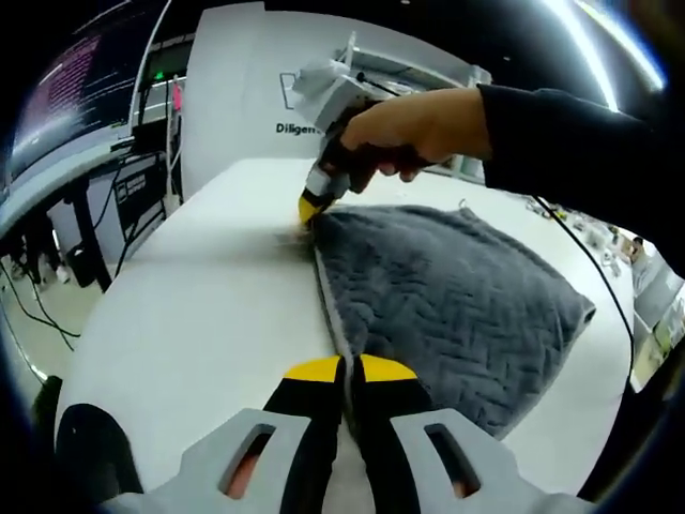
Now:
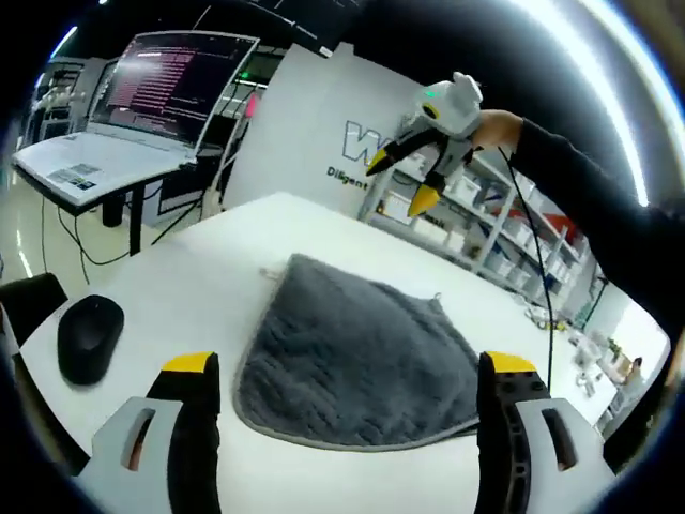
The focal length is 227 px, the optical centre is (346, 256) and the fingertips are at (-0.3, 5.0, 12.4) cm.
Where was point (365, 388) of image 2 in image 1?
[493, 332]
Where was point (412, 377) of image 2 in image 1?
[515, 296]
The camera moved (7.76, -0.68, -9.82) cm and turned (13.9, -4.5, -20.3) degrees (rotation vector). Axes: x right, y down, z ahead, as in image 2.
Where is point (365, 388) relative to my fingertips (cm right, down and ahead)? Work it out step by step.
Match in image 1: (493, 332)
Lens distortion: too large to triangulate
Depth ≈ 21.5 cm
Right of the camera ≈ 2.0 cm
Down from the camera ≈ 14.2 cm
Offset = (right, down, depth) - fingertips = (2.0, 14.2, 21.5) - (-0.3, 5.0, 12.4) = (2.3, 9.2, 9.1) cm
Would the fingertips close on that exact spot? no
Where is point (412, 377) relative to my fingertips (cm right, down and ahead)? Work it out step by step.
Match in image 1: (515, 296)
Lens distortion: too large to triangulate
Depth ≈ 25.5 cm
Right of the camera ≈ 8.5 cm
Down from the camera ≈ 15.6 cm
Offset = (right, down, depth) - fingertips = (8.5, 15.6, 25.5) - (-0.3, 5.0, 12.4) = (8.8, 10.6, 13.1) cm
Would the fingertips close on that exact spot? no
